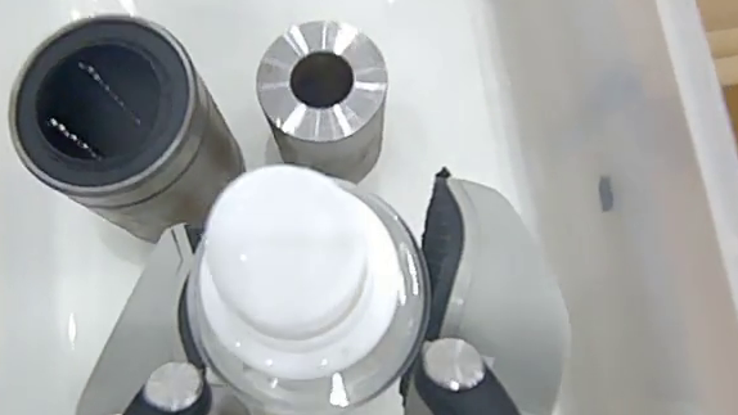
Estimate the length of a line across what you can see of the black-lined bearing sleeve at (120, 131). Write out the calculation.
Physical size ≈ 4.8 cm
Edges: (67, 197), (187, 52)
Size in the image = √((187 − 67)² + (197 − 52)²) = 188 px
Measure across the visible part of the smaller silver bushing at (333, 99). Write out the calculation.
Physical size ≈ 3.7 cm
Edges: (256, 90), (383, 106)
Size in the image = √((383 − 256)² + (106 − 90)²) = 128 px
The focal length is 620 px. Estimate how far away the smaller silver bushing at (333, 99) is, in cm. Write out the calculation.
Distance from the camera = focal length × physical size / size in the image = 620 × 3.7 / 128 = 17.9 cm
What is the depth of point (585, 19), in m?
0.17
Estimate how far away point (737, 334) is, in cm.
11.3
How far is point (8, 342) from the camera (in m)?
0.21
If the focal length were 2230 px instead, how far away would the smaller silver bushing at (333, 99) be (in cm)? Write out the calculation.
Distance from the camera = focal length × physical size / size in the image = 2230 × 3.7 / 128 = 64.5 cm
